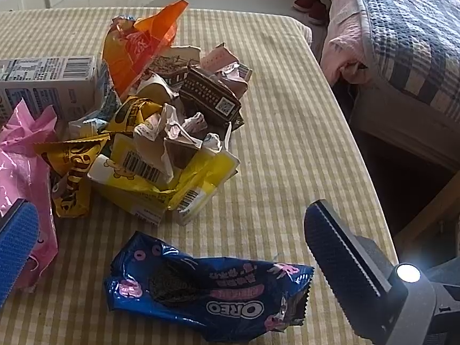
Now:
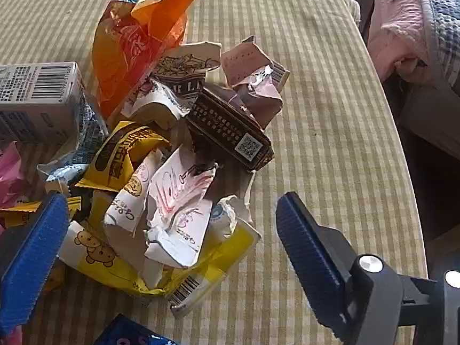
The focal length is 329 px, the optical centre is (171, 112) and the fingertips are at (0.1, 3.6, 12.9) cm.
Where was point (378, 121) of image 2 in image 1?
[324, 104]
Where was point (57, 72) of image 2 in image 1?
[81, 61]
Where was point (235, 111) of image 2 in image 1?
[214, 83]
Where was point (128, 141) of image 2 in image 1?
[139, 104]
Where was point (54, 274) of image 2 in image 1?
[83, 199]
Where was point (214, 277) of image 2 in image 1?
[209, 190]
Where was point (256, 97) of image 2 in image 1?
[228, 80]
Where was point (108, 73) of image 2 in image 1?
[116, 69]
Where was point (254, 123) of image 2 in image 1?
[228, 90]
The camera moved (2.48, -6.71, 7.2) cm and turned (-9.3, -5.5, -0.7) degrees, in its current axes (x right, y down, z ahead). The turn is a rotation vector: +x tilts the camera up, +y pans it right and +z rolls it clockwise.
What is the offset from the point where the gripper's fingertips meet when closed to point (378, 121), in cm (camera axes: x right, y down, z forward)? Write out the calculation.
In image 1: (324, 104)
Lens distortion: noticeable, but triangulation still works here
With the camera's turn undone = (324, 104) rotated by (9.3, 5.5, 0.7) degrees = (368, 50)
Disparity in y = 50 − 121 = -71 px
Pixels from centre = 50 − 112 = -62 px
Depth = (focal length × move down − pixels from centre × move ahead) ÷ disparity = (329 × (-6.71) − (-62) × 7.2) ÷ (-71) = (-2207.59 − (-446.4)) ÷ (-71) = -1761.19 ÷ (-71) = 24.8 cm
Right of the camera ≈ 18.1 cm
Down from the camera ≈ 0.8 cm
Offset = (right, down, depth) − fingertips = (18.1, 0.8, 24.8) − (0.1, 3.6, 12.9) = (18.0, -2.8, 11.9) cm
Is that point where the fingertips would close? no
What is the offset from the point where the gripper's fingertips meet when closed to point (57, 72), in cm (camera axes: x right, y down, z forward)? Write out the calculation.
In image 1: (81, 61)
Lens distortion: small
With the camera's turn undone = (81, 61) rotated by (9.3, 5.5, 0.7) degrees = (112, 5)
Disparity in y = 5 − 72 = -67 px
Pixels from centre = 5 − 112 = -107 px
Depth = (focal length × move down − pixels from centre × move ahead) ÷ disparity = (329 × (-6.71) − (-107) × 7.2) ÷ (-67) = (-2207.59 − (-770.4)) ÷ (-67) = -1437.19 ÷ (-67) = 21.5 cm
Right of the camera ≈ -7.8 cm
Down from the camera ≈ -2.7 cm
Offset = (right, down, depth) − fingertips = (-7.8, -2.7, 21.5) − (0.1, 3.6, 12.9) = (-7.9, -6.3, 8.6) cm
Is that point where the fingertips would close? no
